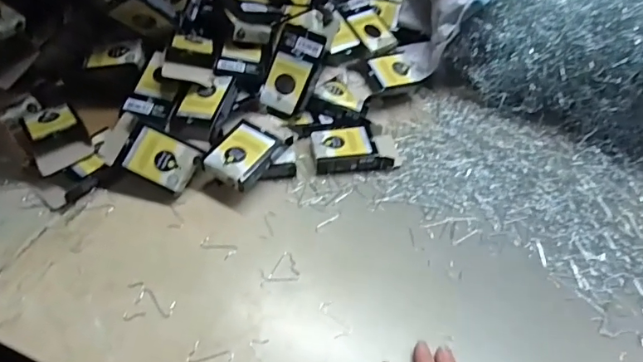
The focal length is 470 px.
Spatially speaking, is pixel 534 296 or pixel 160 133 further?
pixel 160 133

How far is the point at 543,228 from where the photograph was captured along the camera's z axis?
0.48 metres

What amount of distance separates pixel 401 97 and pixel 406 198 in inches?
6.95

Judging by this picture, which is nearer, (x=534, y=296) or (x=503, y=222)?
(x=534, y=296)

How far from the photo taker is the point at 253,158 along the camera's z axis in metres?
0.48

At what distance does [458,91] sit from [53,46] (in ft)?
1.66

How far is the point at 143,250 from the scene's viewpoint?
17.40 inches

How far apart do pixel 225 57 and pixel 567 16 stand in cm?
40.7

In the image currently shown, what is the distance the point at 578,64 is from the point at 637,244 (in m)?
0.22

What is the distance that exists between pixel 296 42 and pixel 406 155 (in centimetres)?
18.3

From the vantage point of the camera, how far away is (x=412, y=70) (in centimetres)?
61.2

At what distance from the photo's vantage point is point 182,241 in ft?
1.49

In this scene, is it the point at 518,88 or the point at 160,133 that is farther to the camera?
the point at 518,88

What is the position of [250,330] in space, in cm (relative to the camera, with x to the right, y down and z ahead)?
(-5.9, 12.5, 39.1)

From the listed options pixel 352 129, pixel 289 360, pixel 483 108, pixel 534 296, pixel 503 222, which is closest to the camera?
pixel 289 360

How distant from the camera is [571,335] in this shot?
40.1 centimetres

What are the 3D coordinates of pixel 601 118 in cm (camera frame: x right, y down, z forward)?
(33.9, -7.6, 56.0)

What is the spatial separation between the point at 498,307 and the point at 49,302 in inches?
15.50

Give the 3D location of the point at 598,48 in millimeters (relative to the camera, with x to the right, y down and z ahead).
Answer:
(315, -150, 525)

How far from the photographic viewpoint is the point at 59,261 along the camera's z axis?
0.44 meters

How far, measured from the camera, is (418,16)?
656 mm

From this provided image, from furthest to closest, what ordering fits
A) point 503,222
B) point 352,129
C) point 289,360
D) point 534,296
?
point 352,129, point 503,222, point 534,296, point 289,360

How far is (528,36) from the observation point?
1.845 ft
